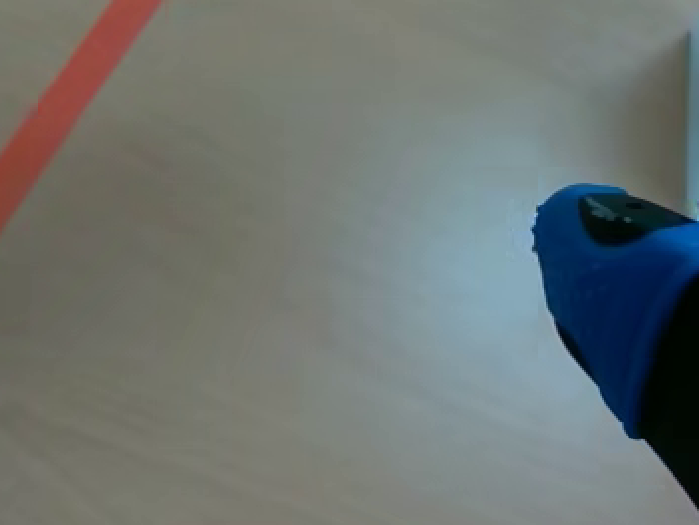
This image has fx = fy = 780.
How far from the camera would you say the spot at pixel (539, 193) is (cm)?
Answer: 31 cm
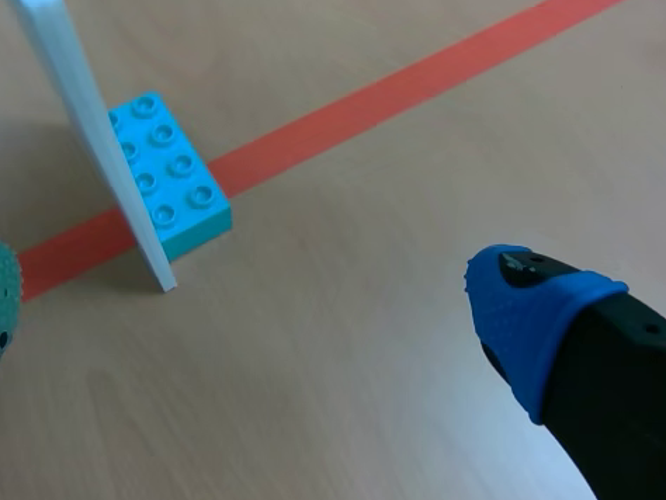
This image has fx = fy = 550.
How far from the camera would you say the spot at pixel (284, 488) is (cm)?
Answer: 20 cm
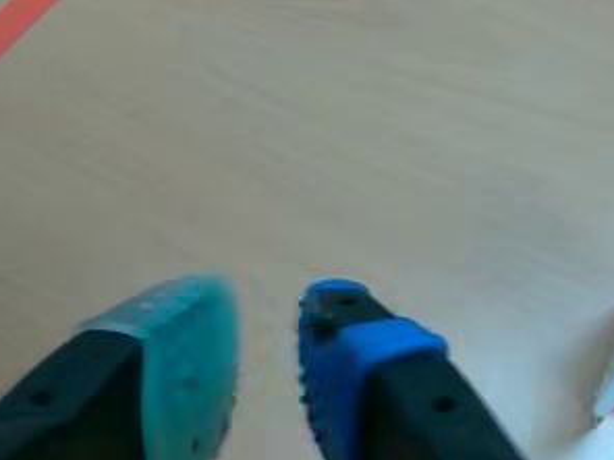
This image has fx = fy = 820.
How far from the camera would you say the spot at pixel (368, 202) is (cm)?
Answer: 35 cm
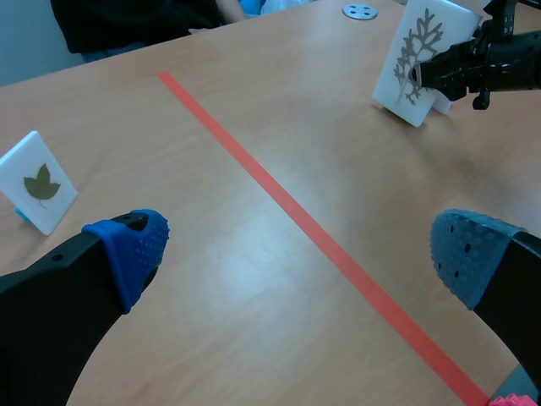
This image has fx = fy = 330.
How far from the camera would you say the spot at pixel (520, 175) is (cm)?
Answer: 42 cm
